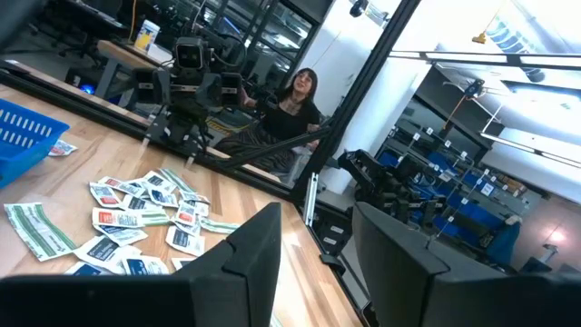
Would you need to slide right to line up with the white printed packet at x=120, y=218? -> no
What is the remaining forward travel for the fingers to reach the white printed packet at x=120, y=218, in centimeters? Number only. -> 25.1
